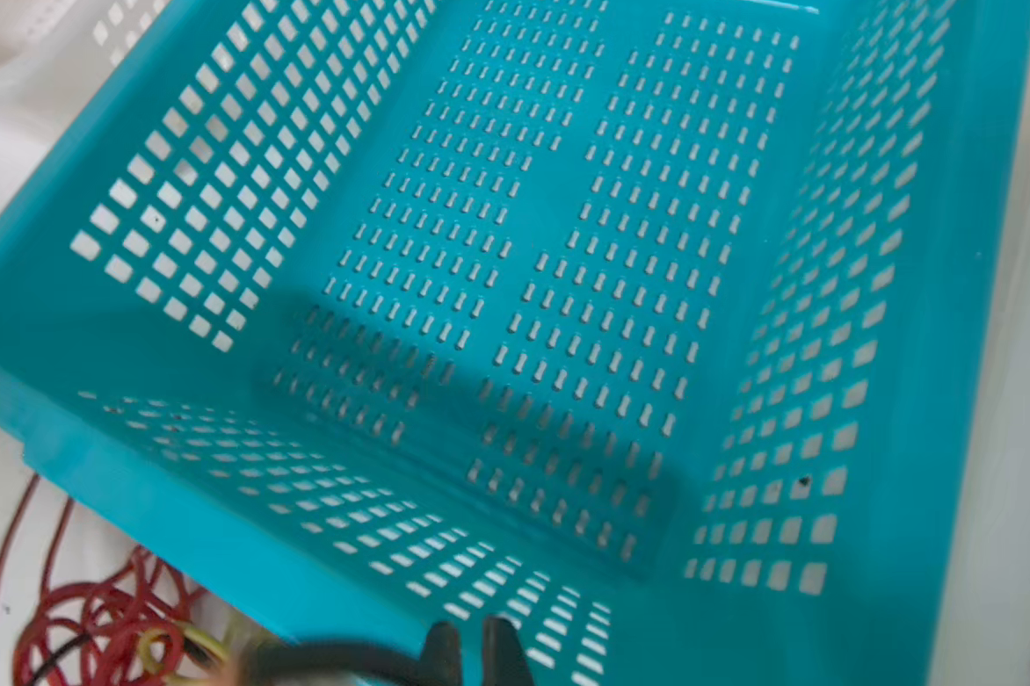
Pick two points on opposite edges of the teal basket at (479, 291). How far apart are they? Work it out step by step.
Physical size ≈ 26.5 cm
Opposite edges: (15, 197), (982, 348)
Apparent size = √((982 - 15)² + (348 - 197)²) = 979 px
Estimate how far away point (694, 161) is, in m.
0.275
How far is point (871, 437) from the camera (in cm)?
12.9
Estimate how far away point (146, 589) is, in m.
0.206
